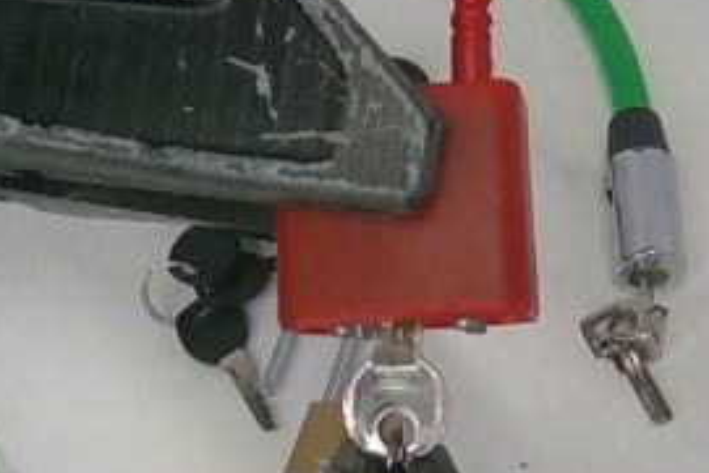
Would a student be correct in claiming the camera is closer to the silver cylinder at column 639, row 173 than to the rigid red lock at column 446, row 265?
A) no
B) yes
A
With a depth crop keeping only points farther than some threshold, which of the silver cylinder at column 639, row 173 or the rigid red lock at column 446, row 265 could be kept while the other is removed?
A) the silver cylinder
B) the rigid red lock
A
In image pixels, stepping by dx = x of the key at column 213, row 335 minus x of the silver cylinder at column 639, row 173 moves you which way, left or right?
A) right
B) left
B
If the image were rotated 180 degrees, which side of the rigid red lock at column 446, row 265 would the silver cylinder at column 639, row 173 be on, right or left?
A) left
B) right
A
Which way should the camera pan to bring the key at column 213, row 335 to the middle of the frame: right or left?
A) left
B) right
A
